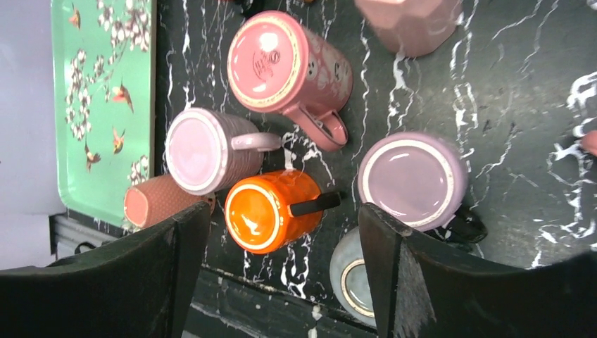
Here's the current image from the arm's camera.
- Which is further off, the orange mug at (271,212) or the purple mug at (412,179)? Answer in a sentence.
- Of the pair the orange mug at (271,212) and the purple mug at (412,179), the one farther out is the orange mug.
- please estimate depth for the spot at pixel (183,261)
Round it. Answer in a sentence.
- The spot at pixel (183,261) has a depth from the camera of 11 cm.
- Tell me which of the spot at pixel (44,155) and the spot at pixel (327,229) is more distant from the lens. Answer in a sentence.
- Seen from the camera, of the spot at pixel (44,155) and the spot at pixel (327,229) the further one is the spot at pixel (44,155).
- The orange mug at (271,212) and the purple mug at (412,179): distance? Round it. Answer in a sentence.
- The distance from the orange mug at (271,212) to the purple mug at (412,179) is 14 cm.
